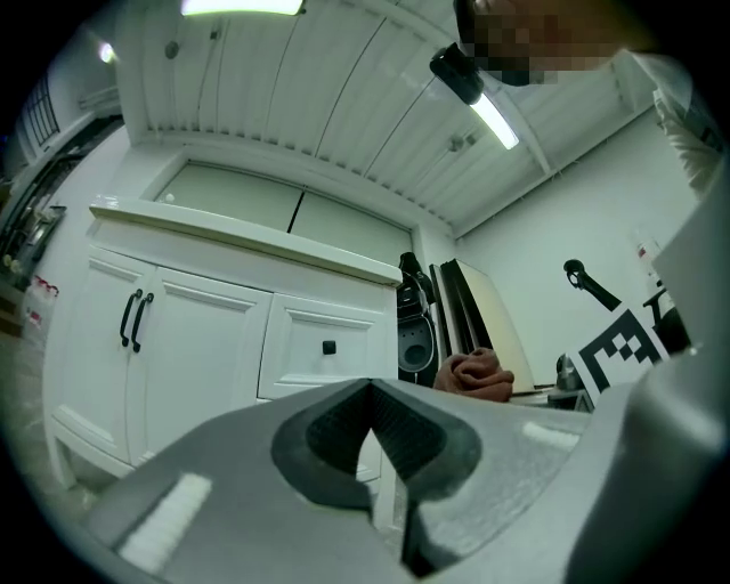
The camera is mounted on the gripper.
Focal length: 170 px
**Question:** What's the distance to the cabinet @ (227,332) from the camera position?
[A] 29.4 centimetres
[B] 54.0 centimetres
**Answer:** A

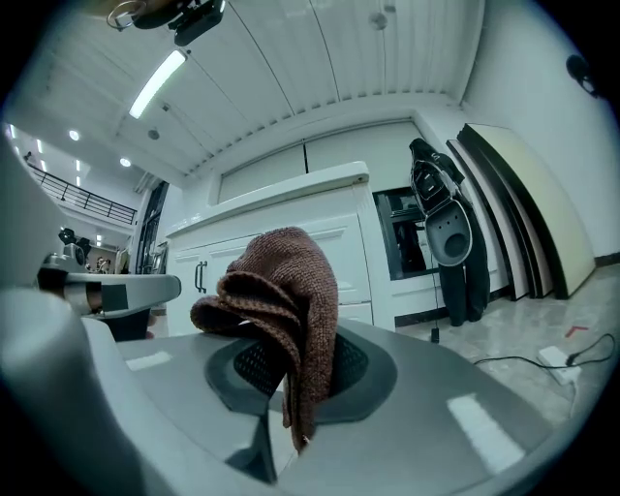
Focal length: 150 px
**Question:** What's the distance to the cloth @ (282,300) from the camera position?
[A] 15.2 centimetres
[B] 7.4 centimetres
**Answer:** B

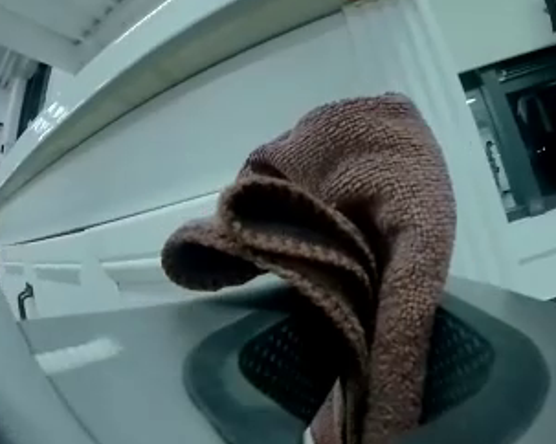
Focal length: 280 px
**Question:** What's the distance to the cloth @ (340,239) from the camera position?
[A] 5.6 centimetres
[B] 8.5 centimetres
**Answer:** B

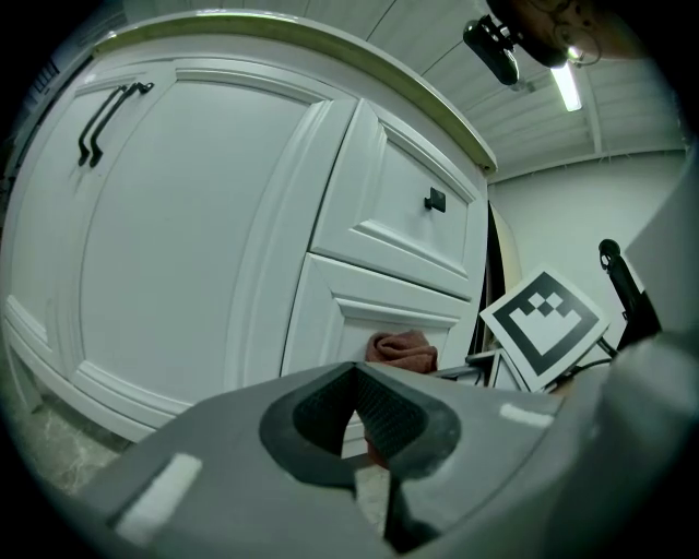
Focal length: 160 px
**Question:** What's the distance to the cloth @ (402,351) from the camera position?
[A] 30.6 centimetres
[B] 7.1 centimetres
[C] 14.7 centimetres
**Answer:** C

